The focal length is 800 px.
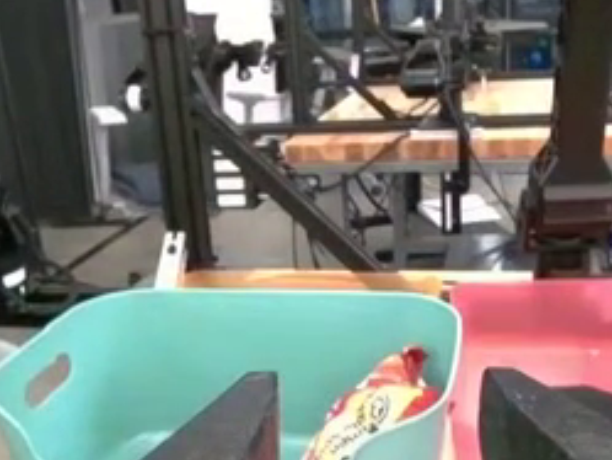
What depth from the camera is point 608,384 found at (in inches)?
25.49

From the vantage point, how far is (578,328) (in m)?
0.713

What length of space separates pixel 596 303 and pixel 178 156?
0.405 metres

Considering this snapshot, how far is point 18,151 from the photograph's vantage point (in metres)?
3.653

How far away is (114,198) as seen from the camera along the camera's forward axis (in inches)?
143.61

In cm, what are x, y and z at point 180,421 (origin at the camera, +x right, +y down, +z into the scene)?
(-9.5, 14.6, 60.6)

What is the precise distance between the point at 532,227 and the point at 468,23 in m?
1.262

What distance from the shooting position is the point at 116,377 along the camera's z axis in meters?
0.592

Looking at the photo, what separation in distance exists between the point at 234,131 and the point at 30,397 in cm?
34.2

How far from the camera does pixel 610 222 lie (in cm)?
69.4

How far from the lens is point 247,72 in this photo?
7.219 feet

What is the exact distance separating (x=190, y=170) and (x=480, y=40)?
4.376 feet

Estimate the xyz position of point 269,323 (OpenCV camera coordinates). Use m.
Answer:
(-0.026, 0.068, 0.580)

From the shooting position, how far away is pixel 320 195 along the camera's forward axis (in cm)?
190.0

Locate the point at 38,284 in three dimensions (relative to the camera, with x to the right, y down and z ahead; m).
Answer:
(-0.300, 0.061, 0.903)

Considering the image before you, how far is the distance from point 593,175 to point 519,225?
0.281 ft

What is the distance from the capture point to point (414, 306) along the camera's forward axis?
0.547 metres
